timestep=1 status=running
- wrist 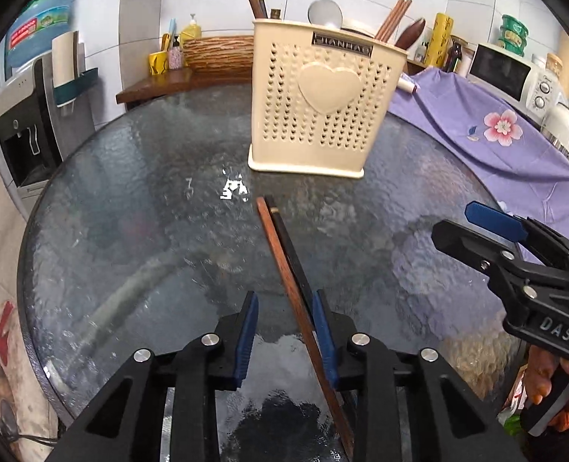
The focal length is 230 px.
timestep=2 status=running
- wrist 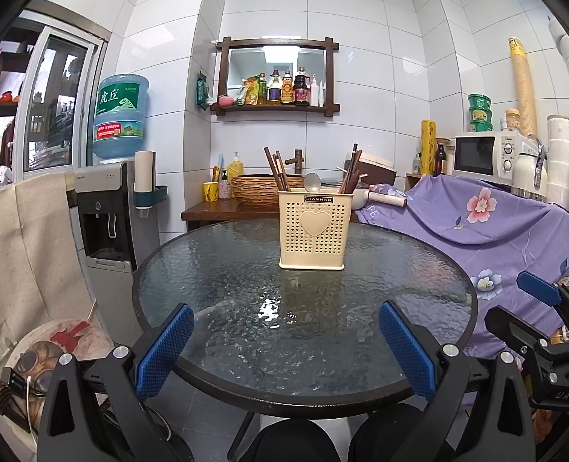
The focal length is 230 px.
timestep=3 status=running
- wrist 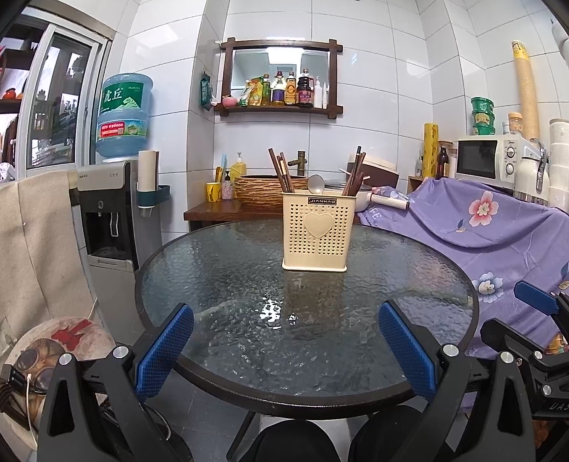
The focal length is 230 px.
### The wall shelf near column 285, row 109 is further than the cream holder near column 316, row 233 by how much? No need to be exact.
79 cm

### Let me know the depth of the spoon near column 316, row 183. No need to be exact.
45 cm

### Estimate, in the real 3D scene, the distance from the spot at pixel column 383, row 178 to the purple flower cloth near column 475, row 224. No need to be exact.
57 cm

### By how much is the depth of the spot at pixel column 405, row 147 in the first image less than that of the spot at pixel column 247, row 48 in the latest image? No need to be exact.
78 cm

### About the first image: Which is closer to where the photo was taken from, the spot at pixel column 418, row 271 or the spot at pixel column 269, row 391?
the spot at pixel column 269, row 391

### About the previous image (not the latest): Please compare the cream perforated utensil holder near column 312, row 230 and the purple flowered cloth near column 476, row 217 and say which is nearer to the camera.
the cream perforated utensil holder

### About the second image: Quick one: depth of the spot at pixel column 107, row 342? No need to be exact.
89 cm

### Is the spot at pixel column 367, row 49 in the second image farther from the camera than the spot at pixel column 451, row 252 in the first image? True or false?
true

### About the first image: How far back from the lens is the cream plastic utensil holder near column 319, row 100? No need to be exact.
18 cm

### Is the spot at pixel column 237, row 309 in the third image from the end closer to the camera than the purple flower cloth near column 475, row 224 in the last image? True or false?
true

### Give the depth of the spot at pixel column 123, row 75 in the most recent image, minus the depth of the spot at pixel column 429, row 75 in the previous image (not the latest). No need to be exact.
-50 cm

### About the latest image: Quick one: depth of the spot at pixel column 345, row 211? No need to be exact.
43 cm

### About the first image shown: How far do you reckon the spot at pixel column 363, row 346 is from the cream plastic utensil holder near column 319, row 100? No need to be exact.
20 cm

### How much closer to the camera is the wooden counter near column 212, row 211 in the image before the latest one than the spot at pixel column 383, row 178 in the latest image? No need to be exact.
15 cm

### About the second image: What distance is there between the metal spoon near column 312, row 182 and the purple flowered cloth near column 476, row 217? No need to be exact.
77 cm

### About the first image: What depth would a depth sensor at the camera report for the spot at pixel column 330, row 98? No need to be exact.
18 cm

